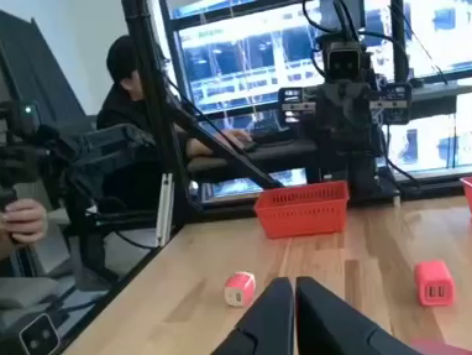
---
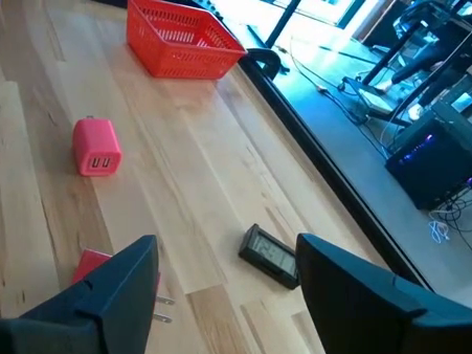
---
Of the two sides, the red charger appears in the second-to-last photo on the right.
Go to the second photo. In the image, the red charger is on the left.
